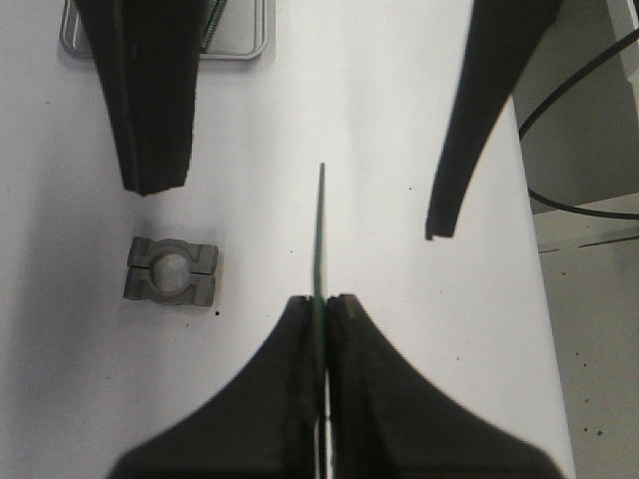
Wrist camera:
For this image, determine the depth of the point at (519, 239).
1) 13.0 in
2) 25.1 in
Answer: 1
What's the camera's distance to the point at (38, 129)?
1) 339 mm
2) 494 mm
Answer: 1
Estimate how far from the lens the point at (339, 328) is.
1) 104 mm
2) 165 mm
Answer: 1
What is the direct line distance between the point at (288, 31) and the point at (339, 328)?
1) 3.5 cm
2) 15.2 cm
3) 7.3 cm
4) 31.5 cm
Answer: 4
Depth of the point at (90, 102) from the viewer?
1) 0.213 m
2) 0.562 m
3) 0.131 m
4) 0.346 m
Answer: 4
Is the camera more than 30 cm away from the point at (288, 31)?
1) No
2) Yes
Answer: 2
